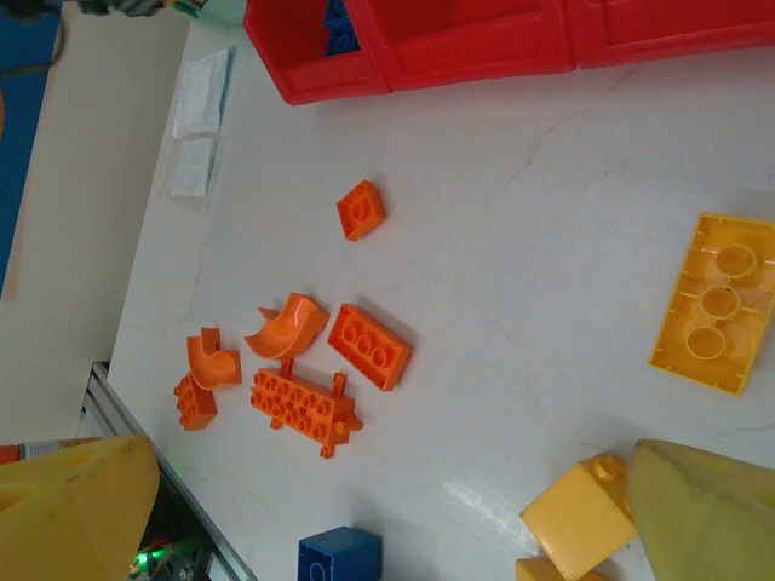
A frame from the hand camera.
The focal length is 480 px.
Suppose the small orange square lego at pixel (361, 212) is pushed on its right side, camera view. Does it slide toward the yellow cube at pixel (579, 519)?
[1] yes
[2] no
2
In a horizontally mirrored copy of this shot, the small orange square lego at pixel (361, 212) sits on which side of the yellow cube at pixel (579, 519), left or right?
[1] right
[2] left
1
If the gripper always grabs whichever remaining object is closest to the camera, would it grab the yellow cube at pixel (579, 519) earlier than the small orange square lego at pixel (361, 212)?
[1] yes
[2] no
1
